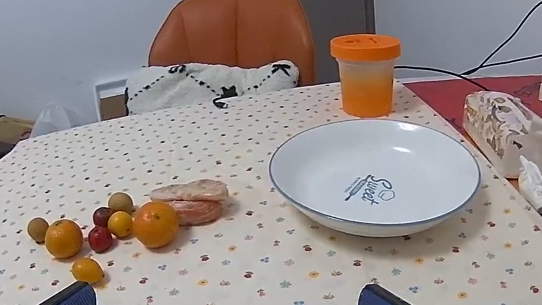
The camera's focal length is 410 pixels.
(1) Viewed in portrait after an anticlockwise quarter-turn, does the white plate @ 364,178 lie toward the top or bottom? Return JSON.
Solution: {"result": "top"}
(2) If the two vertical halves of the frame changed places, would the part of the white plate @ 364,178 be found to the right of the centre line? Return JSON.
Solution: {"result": "no"}
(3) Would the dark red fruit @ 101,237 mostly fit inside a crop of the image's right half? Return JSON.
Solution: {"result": "no"}
